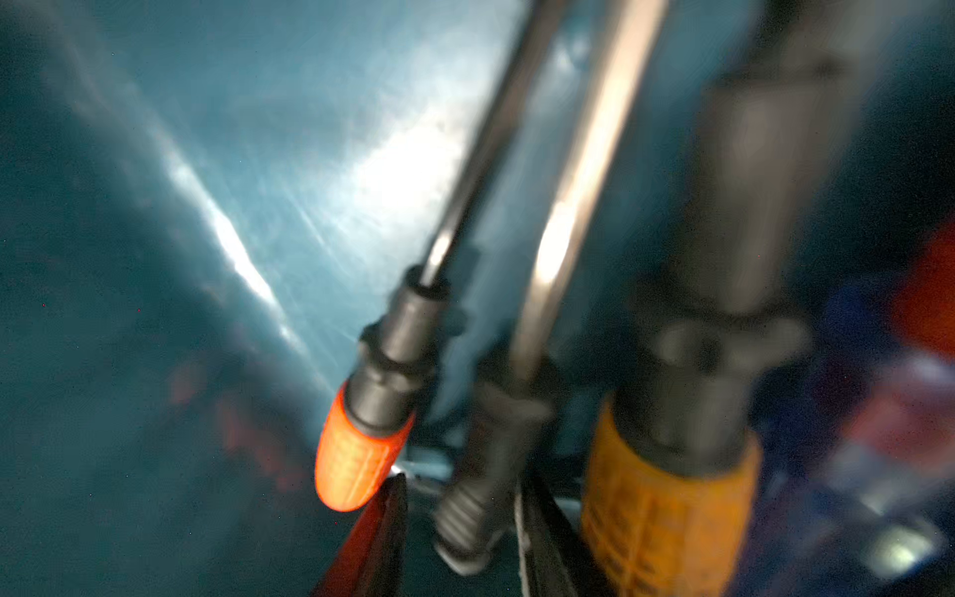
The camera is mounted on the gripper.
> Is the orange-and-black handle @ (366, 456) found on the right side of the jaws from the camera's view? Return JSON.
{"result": false}
